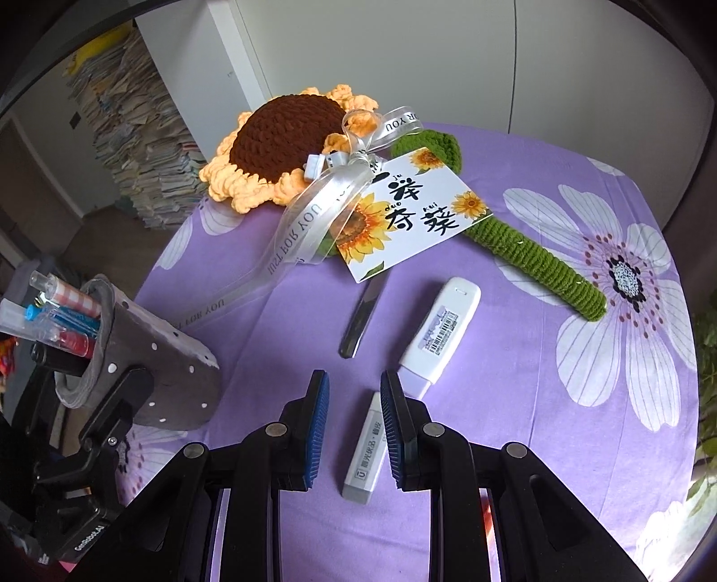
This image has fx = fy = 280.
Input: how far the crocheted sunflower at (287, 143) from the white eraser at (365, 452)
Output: About 25.0 cm.
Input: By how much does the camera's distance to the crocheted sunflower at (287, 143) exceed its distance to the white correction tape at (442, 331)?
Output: About 6.6 cm.
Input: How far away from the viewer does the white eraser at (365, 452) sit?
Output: About 13.1 cm.
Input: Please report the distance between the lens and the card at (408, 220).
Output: About 18.4 cm.
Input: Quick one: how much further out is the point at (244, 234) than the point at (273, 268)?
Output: About 4.7 cm.
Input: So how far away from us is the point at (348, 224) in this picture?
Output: About 19.0 cm.
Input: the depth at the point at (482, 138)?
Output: About 27.0 cm.
